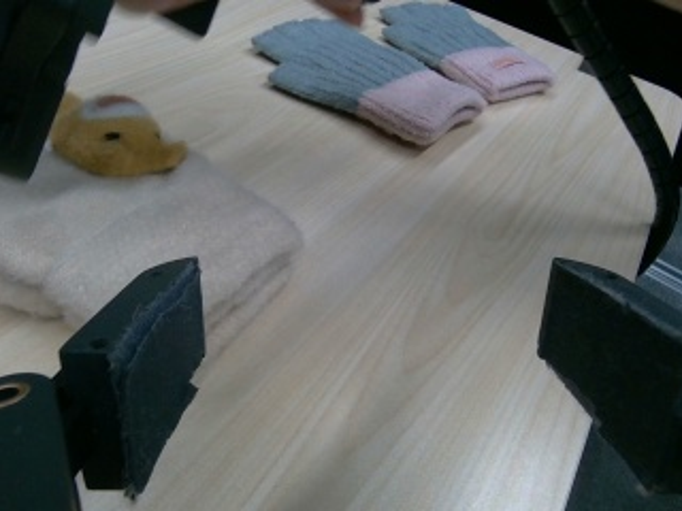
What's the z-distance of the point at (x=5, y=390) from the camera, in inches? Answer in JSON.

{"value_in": 2.4}

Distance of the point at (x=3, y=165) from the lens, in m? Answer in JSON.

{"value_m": 0.130}

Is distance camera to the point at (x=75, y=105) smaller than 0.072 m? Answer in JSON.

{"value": false}

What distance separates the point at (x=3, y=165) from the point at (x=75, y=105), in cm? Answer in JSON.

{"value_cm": 6.0}

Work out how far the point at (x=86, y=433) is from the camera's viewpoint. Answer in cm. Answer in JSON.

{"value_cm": 6.4}

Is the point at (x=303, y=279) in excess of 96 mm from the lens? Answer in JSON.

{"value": true}

